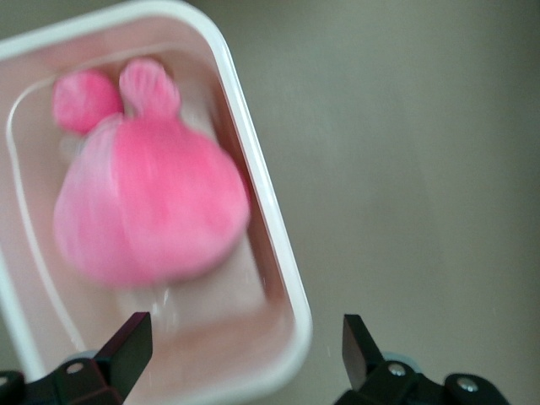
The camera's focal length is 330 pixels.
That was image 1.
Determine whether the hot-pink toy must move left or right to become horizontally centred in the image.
Right

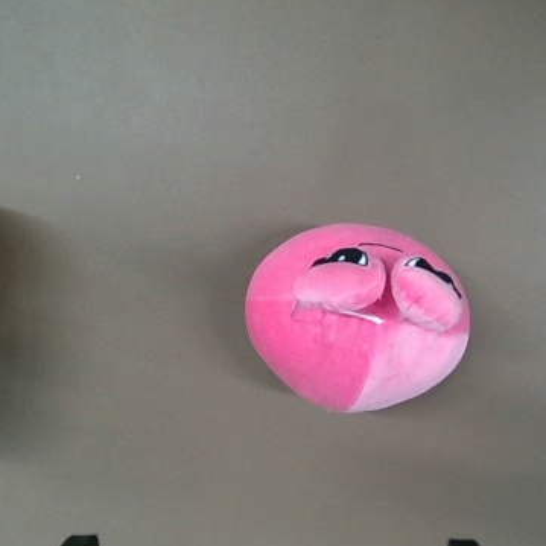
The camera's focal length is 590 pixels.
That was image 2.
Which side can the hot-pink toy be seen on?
Right

